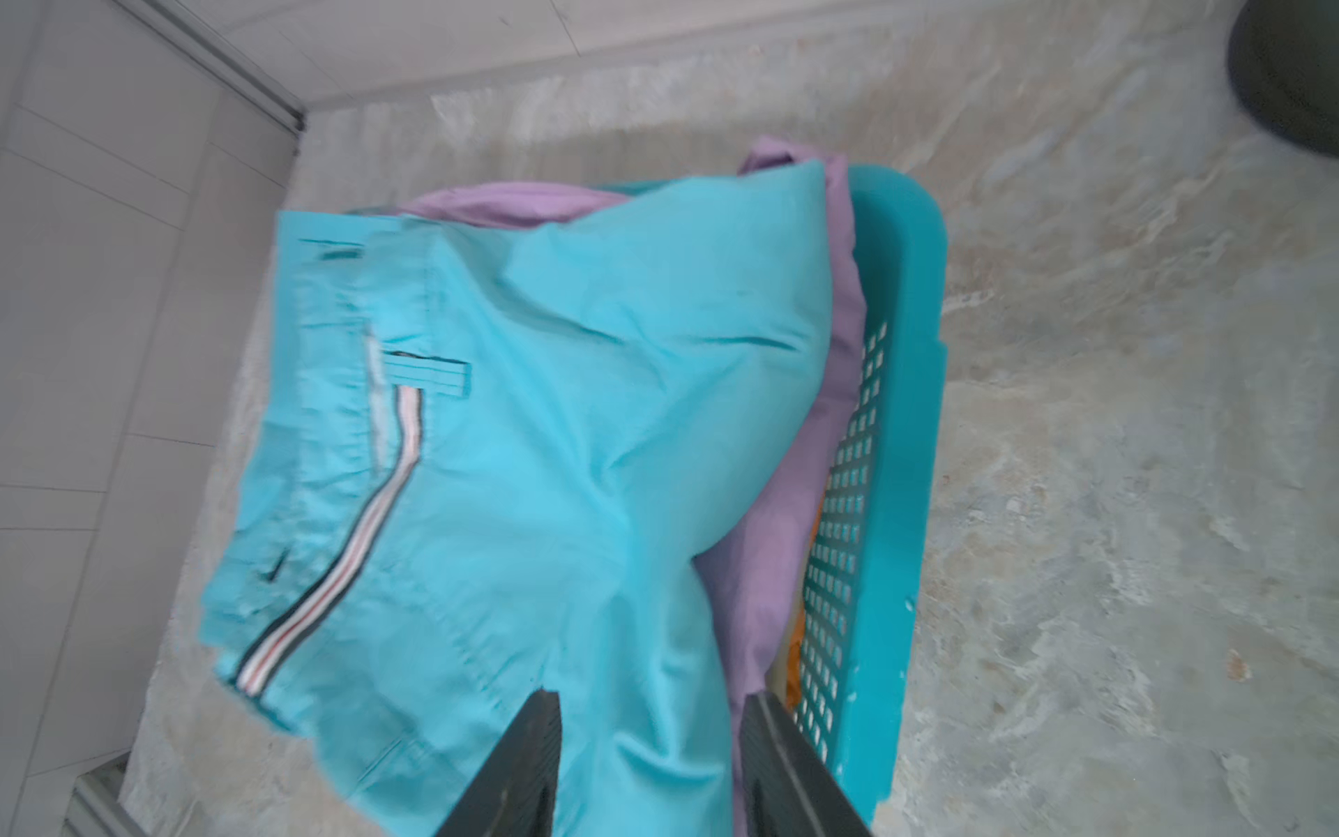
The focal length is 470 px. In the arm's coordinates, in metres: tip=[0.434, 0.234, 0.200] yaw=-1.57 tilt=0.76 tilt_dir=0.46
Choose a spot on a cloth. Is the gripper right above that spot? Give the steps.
Cloth: at (541, 399)
Where the gripper would land: (751, 624)
Gap right in the image ≈ -0.070 m
Gap up in the image ≈ 0.078 m
Image right, in the arm's axes = (cos(yaw), sin(yaw)) = (cos(-1.57), sin(-1.57)) = (0.001, -1.000)
Image up, in the arm's axes = (-sin(yaw), cos(yaw)) = (1.000, 0.001)
Move = gap right × image right + gap up × image up = -0.070 × (0.001, -1.000) + 0.078 × (1.000, 0.001) = (0.078, 0.070) m
New position = tip + move = (0.434, 0.234) + (0.078, 0.070) = (0.512, 0.304) m
Length of the move = √(0.078² + 0.070²) = 0.105 m
Lined up (within 0.02 m)? 0.105 ≥ 0.02, so no
